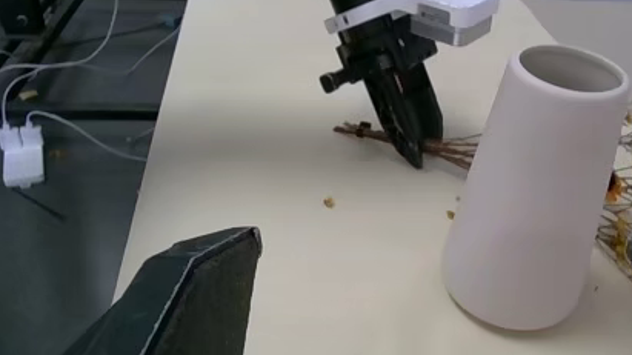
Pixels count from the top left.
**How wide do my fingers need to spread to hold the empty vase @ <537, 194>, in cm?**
6.9

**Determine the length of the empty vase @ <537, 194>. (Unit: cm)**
14.8

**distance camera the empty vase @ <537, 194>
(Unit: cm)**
28.4

